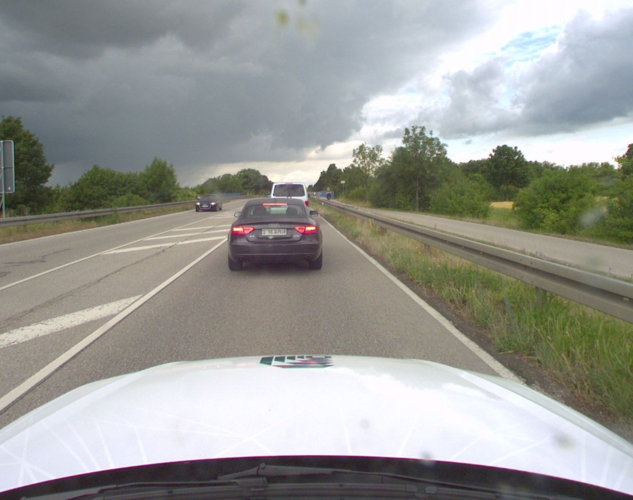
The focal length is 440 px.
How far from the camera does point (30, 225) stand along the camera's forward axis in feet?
51.9

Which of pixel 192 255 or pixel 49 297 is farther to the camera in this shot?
pixel 192 255

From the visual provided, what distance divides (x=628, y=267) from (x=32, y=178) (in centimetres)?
3548

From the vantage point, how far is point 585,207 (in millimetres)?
15718

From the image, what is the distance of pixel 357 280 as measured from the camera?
7.58 meters

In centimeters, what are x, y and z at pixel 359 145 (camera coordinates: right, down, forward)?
(451, -1113, 4666)

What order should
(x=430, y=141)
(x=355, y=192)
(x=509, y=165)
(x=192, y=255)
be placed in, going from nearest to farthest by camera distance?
1. (x=192, y=255)
2. (x=430, y=141)
3. (x=355, y=192)
4. (x=509, y=165)

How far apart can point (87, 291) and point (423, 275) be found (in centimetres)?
523

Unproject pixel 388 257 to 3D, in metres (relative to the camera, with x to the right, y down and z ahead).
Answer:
(1.48, 0.11, 9.37)

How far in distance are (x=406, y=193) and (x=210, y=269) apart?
89.0 feet

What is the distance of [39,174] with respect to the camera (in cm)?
3087

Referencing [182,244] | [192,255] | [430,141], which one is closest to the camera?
[192,255]

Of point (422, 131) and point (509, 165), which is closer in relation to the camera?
point (422, 131)

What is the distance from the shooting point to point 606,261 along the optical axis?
9.64 m

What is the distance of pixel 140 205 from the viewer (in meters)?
31.6

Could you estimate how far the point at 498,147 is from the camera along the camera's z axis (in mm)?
71145

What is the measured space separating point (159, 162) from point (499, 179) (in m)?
52.9

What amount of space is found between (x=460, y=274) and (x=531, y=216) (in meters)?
12.6

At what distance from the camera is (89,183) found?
39302 millimetres

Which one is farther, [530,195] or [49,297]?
[530,195]

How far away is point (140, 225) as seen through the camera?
821 inches

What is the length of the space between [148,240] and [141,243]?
3.99 feet

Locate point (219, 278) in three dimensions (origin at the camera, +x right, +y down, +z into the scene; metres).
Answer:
(-1.73, 0.47, 7.79)
